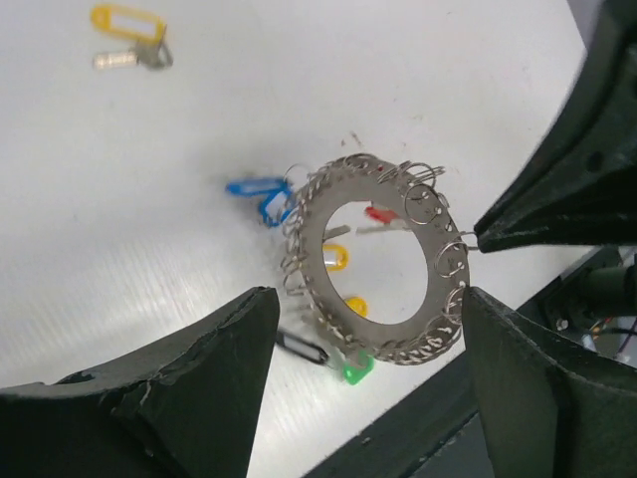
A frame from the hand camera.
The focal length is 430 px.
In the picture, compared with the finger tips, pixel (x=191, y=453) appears lower.
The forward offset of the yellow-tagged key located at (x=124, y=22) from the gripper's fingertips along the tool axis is 25 centimeters.
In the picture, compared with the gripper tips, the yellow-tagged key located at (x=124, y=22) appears higher.
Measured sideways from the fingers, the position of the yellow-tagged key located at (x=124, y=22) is 18 centimeters to the left.
